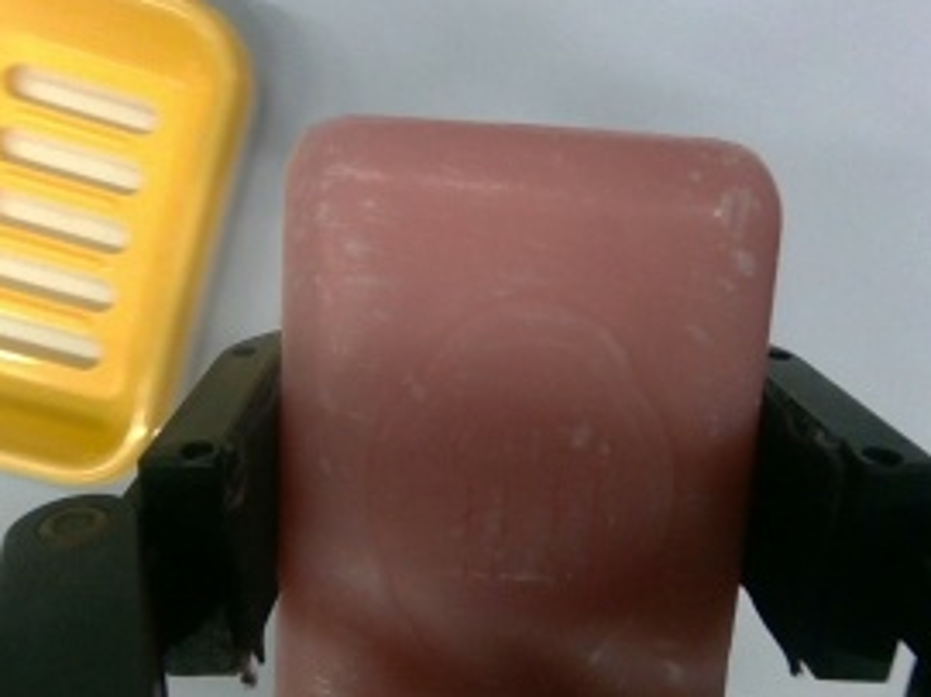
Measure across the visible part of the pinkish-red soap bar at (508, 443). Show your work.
Real span ≈ 4.5 cm
Edges: (284, 440), (754, 448)
Apparent span = √((754 - 284)² + (448 - 440)²) = 470 px
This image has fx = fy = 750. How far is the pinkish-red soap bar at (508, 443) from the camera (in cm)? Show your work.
Depth = focal length · real span / apparent span = 750 · 4.5 / 470 = 7.2 cm
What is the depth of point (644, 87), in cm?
22.9
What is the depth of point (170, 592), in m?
0.07
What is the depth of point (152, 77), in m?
0.21
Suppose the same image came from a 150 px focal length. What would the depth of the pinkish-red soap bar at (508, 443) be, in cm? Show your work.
Depth = focal length · real span / apparent span = 150 · 4.5 / 470 = 1.4 cm
